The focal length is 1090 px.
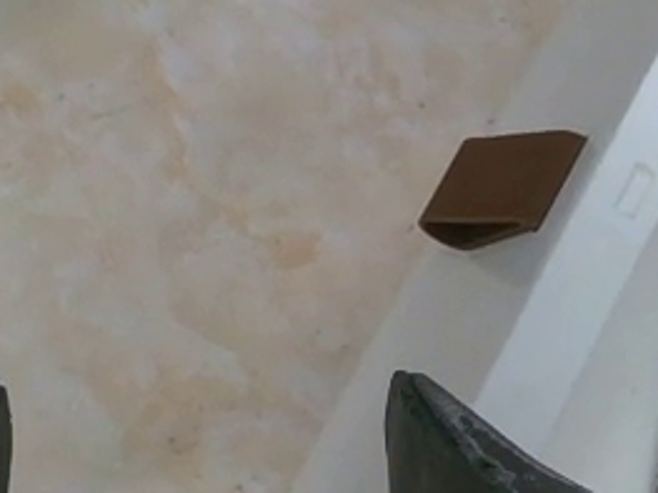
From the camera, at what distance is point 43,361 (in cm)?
36.8

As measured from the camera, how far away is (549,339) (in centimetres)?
17.6

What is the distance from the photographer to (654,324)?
253mm

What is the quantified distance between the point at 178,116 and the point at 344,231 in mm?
74

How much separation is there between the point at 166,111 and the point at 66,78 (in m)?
0.038

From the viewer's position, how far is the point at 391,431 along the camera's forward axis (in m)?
0.145

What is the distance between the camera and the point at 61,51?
382 millimetres

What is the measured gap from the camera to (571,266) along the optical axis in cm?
17.9

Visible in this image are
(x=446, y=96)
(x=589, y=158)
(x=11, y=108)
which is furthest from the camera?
(x=446, y=96)

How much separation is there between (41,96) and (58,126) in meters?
0.012

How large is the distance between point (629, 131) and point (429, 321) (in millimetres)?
56

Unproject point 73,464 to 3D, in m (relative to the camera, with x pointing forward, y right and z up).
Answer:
(0.367, -0.089, -0.075)

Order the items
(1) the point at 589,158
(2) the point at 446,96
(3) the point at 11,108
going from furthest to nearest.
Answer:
1. (2) the point at 446,96
2. (3) the point at 11,108
3. (1) the point at 589,158

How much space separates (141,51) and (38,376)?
12.3 cm

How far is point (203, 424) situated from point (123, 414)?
0.029 m

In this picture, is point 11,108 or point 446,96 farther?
point 446,96

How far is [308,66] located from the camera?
409 millimetres

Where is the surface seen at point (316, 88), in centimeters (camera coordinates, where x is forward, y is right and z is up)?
(40.9, -0.6, 5.9)

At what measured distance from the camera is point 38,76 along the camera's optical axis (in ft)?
1.241

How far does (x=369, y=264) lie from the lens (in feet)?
1.336

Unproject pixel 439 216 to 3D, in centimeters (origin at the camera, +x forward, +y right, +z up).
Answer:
(21.6, 2.1, 0.6)
